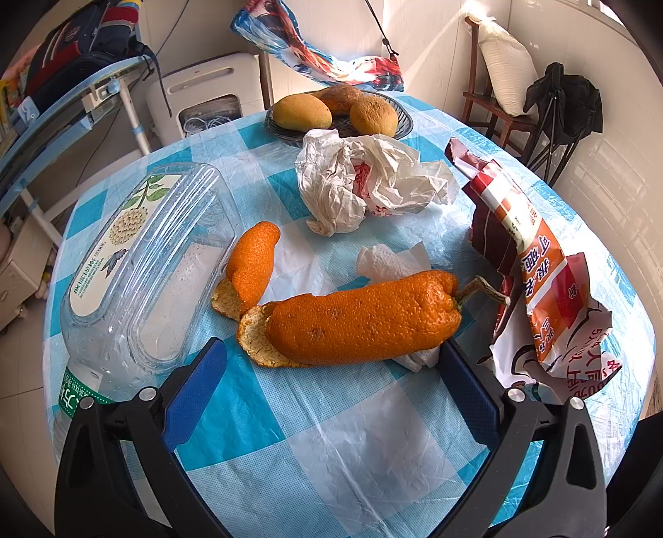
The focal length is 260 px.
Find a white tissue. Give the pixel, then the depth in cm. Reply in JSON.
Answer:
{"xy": [394, 261], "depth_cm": 11.4}

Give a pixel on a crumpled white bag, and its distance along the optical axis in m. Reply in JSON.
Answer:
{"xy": [365, 182], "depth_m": 0.144}

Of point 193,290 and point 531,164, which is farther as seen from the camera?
point 531,164

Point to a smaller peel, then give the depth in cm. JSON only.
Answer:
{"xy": [253, 261], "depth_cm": 11.8}

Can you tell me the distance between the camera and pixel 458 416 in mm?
90

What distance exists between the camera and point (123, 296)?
0.07 m

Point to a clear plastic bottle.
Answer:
(137,265)

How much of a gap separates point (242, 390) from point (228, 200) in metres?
0.13

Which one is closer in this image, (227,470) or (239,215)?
(227,470)

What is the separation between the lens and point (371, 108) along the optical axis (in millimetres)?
198

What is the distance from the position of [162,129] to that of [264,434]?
837mm

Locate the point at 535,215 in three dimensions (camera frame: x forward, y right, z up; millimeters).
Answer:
(87, 95, 24)

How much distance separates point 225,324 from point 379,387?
79mm

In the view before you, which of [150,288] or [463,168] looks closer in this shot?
[150,288]

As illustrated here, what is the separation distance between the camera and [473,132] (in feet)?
0.79

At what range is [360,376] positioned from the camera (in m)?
0.10

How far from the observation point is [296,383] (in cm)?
10.2

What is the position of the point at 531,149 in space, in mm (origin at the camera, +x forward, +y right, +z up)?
(790, 911, 540)

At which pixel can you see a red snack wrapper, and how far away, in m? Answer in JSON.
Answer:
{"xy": [535, 269], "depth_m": 0.083}

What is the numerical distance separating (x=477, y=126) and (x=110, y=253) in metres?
1.45

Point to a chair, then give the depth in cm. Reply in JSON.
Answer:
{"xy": [493, 106], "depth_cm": 76.0}

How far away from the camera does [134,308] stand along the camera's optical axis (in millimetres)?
65

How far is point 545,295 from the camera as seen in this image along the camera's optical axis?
0.09 m
